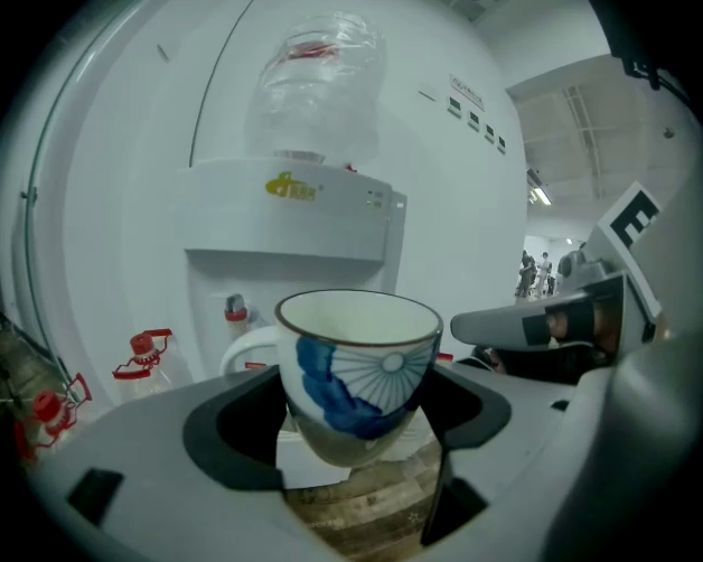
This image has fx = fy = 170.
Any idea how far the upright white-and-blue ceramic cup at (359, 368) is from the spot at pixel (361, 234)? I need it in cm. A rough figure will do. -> Approx. 16 cm
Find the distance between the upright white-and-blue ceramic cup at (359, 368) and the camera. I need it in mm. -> Approx. 56 mm
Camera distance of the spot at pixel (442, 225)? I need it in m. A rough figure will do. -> Approx. 0.57 m
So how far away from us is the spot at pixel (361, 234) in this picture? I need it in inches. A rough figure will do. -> Approx. 8 in
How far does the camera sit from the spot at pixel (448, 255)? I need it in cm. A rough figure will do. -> Approx. 61 cm
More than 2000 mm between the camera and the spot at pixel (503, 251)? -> Nope
